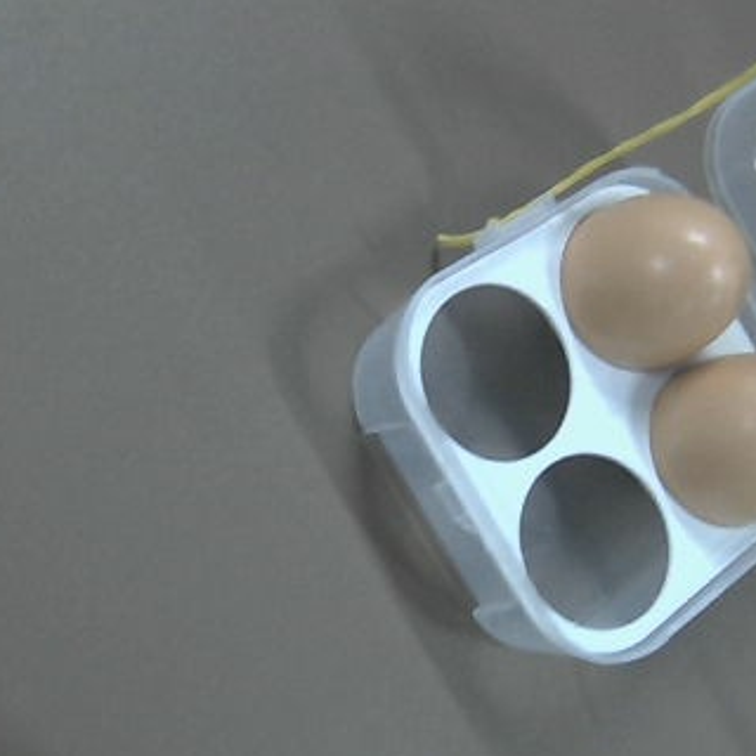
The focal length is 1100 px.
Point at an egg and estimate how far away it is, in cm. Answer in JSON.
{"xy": [655, 272], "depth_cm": 25.2}
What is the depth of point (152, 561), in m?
0.25
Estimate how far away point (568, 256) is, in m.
0.27
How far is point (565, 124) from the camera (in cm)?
31.8
